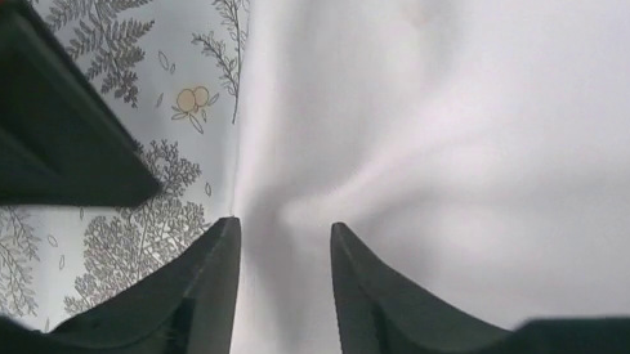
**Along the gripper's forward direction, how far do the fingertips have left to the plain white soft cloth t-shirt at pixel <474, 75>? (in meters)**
Around 0.044 m

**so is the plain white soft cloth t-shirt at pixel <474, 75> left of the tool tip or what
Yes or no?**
No

